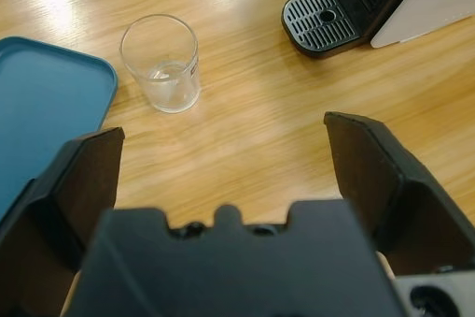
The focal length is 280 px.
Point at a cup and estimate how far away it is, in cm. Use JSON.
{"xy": [159, 44], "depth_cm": 32.5}
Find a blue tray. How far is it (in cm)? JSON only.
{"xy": [34, 95], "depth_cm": 33.2}
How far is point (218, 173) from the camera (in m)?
0.31
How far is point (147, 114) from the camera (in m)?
0.33
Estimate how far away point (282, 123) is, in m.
0.33
